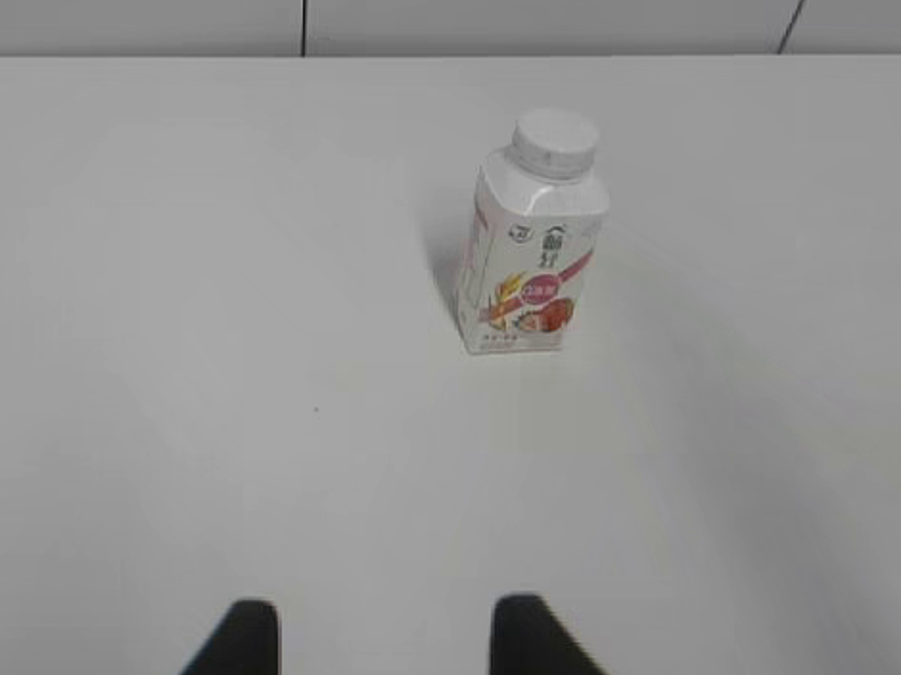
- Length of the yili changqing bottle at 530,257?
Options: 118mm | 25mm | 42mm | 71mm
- 118mm
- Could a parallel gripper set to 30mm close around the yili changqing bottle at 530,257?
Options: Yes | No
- No
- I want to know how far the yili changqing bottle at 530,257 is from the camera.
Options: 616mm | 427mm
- 427mm
